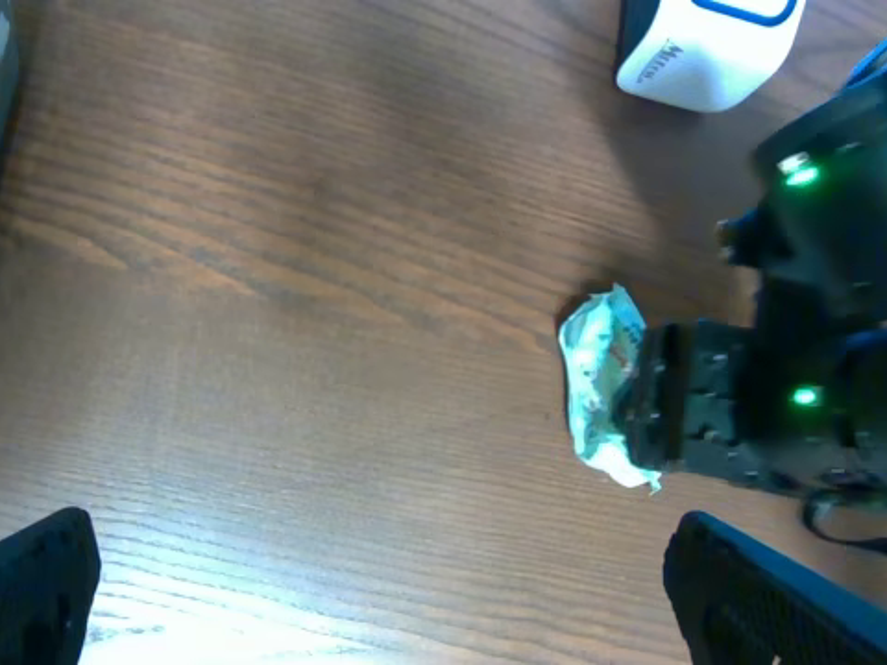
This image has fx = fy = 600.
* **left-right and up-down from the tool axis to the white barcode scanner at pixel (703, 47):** 19.5 cm right, 7.0 cm up.
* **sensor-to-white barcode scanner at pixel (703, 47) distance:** 35.6 cm.
